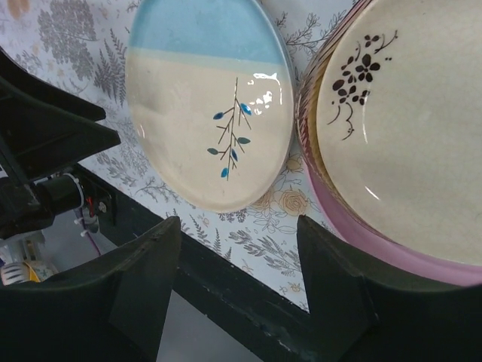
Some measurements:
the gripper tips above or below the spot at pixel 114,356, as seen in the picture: above
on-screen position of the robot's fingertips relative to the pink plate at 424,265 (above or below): above
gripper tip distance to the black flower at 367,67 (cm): 11.3
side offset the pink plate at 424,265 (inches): right by 4.8
